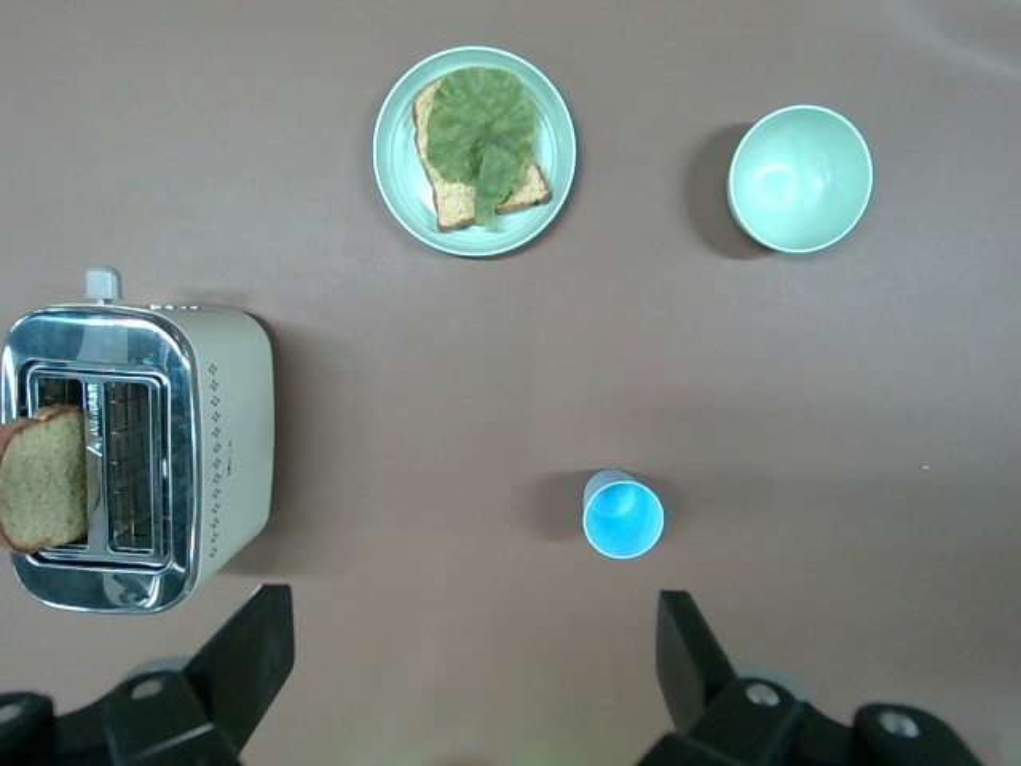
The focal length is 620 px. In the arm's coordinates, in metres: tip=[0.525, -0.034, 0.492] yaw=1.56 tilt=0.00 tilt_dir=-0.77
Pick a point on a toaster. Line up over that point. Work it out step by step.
Toaster: at (171, 382)
Where the gripper would land: (507, 406)
Gap right in the picture ≈ -0.258 m
Gap up in the picture ≈ 0.045 m
Picture right, in the arm's axes = (cos(yaw), sin(yaw)) = (cos(1.56), sin(1.56)) = (0.011, 1.000)
Picture up, in the arm's axes = (-sin(yaw), cos(yaw)) = (-1.000, 0.011)
Move = gap right * picture right + gap up * picture up = -0.258 * (0.011, 1.000) + 0.045 * (-1.000, 0.011) = (-0.048, -0.258) m
Target = tip + move = (0.525, -0.034) + (-0.048, -0.258) = (0.477, -0.292) m
Distance to move = sqrt((-0.048)^2 + (-0.258)^2) = 0.262 m
Already lined up (within 0.02 m)? 0.262 >= 0.02, so no
